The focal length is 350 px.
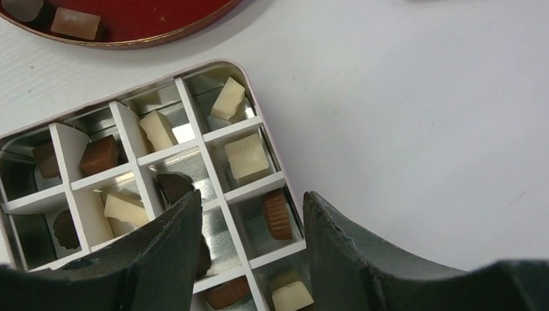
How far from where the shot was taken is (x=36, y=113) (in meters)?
0.273

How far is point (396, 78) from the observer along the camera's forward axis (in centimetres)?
29.7

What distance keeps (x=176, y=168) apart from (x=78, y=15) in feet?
0.476

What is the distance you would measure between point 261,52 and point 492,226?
23.2 cm

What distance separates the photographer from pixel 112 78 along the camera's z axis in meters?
0.282

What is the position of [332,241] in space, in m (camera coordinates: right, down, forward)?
(0.015, 0.023, 0.093)

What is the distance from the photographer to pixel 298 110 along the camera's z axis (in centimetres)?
28.8

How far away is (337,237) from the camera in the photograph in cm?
9.4

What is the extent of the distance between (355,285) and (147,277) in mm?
44

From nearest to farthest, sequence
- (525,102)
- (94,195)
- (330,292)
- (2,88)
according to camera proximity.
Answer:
(330,292) < (94,195) < (2,88) < (525,102)

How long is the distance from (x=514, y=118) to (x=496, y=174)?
0.168ft

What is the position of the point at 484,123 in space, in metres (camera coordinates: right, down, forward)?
(0.172, -0.026, 0.295)

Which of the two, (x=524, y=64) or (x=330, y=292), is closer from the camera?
(x=330, y=292)

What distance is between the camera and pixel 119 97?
22.8cm

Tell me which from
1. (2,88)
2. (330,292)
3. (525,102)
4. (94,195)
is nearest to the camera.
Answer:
(330,292)

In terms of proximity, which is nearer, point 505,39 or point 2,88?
point 2,88

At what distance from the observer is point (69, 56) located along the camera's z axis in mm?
283

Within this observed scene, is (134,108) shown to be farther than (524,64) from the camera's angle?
No

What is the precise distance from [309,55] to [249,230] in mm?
152

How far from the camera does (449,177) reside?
0.940ft

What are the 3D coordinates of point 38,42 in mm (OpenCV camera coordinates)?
(-200, -96, 283)

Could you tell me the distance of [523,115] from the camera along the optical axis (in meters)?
0.298

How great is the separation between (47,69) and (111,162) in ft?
0.387
